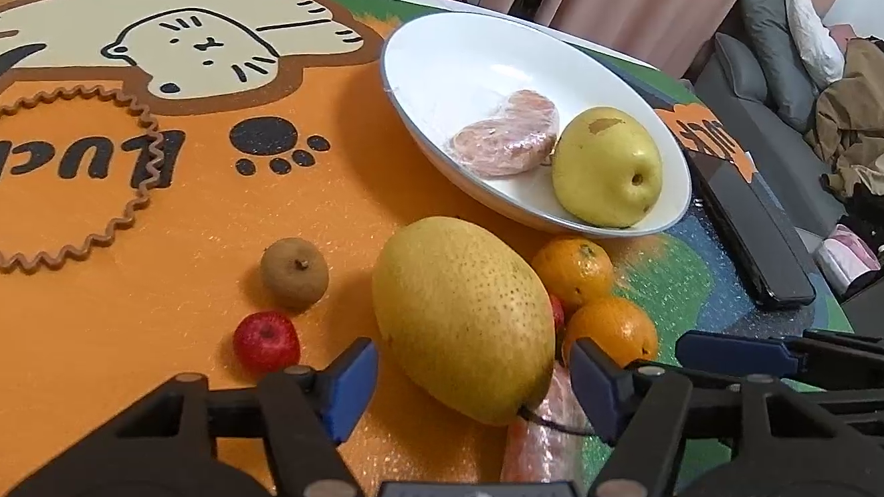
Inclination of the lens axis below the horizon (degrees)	48
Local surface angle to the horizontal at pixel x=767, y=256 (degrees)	2
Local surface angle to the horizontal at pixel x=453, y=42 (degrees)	42
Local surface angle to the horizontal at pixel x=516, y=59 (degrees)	40
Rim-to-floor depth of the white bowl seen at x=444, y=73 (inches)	1.3
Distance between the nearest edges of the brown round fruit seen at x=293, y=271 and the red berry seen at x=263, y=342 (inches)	0.5
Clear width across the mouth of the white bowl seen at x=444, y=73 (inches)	7.8
